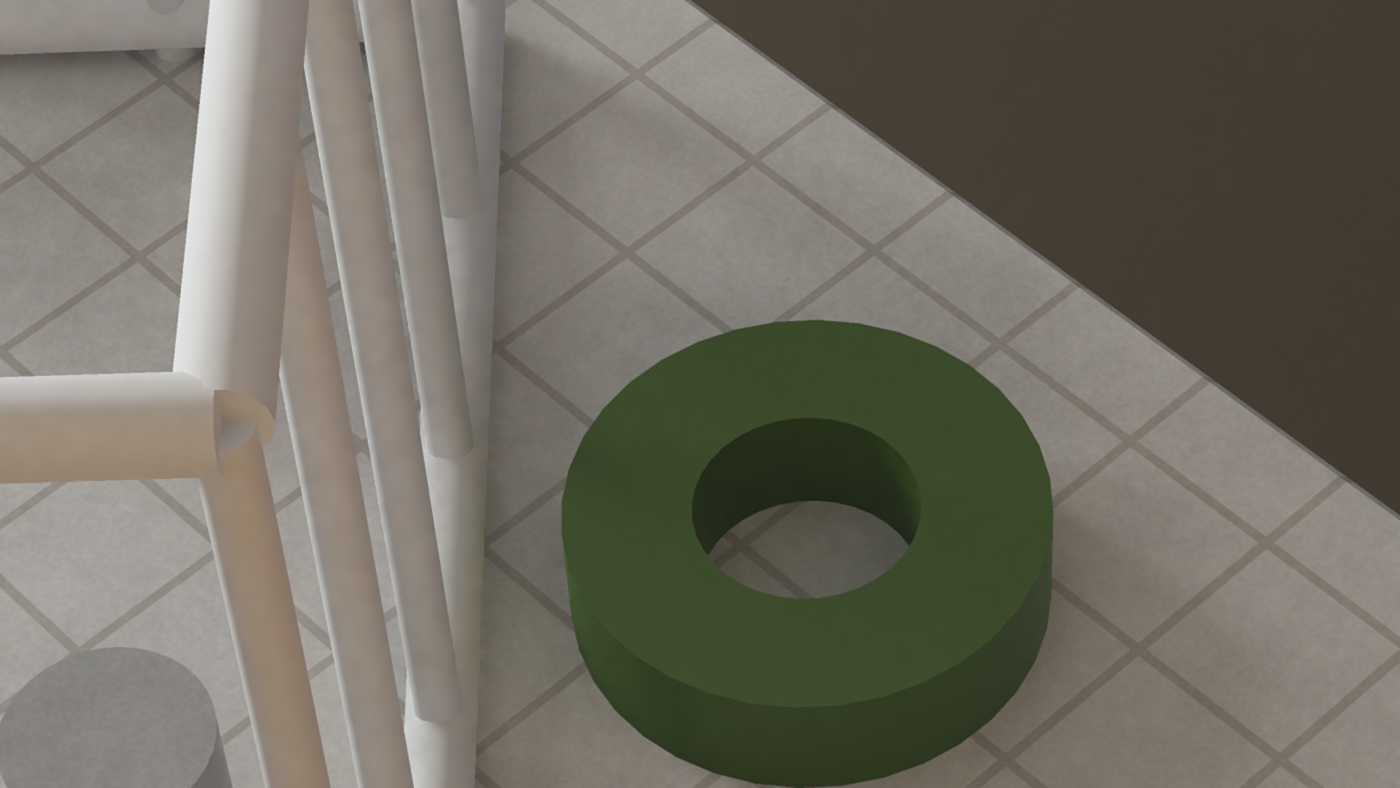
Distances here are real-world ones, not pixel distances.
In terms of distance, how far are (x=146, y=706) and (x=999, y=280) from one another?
0.521ft

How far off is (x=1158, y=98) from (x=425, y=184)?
22.26 inches

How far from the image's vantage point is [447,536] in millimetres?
617

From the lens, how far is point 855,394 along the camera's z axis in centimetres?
62.0

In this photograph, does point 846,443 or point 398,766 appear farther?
point 846,443

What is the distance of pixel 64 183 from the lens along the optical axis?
680 mm

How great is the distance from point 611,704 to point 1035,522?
0.064 metres

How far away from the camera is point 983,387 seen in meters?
0.620

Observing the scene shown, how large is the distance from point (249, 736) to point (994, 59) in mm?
598

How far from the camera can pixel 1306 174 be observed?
1.093 meters

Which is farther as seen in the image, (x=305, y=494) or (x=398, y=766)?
(x=398, y=766)

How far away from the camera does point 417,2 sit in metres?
0.621

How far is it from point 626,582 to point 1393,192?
506mm

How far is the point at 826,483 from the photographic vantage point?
62.9cm

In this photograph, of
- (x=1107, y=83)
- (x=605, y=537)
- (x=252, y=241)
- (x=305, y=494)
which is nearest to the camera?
(x=252, y=241)

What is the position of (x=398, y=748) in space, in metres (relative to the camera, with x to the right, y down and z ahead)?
(-0.036, 0.042, 0.524)

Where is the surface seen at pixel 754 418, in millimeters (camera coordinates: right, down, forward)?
(8, 3, 618)

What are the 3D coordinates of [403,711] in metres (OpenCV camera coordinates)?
(-0.042, 0.044, 0.612)

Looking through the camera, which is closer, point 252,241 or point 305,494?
point 252,241

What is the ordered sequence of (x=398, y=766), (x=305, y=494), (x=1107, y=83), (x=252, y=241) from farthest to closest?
(x=1107, y=83) > (x=398, y=766) > (x=305, y=494) > (x=252, y=241)

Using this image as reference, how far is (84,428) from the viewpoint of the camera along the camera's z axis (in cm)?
40.2

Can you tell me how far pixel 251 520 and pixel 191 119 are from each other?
28.3 cm

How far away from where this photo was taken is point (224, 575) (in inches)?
16.54
